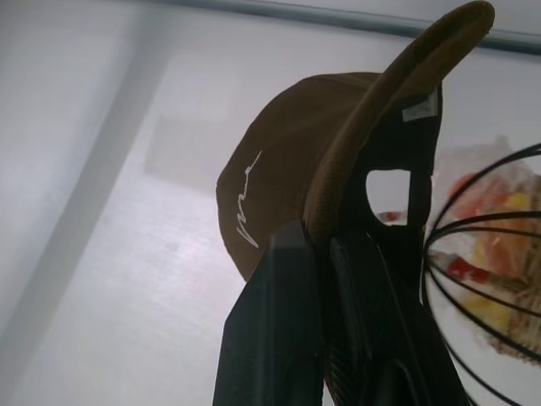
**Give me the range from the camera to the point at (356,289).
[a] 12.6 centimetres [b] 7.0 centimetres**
b

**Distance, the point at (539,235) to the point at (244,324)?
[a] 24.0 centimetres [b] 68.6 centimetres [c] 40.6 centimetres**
c

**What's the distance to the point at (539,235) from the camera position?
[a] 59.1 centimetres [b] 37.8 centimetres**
b

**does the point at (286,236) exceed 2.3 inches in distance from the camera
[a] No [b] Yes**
b

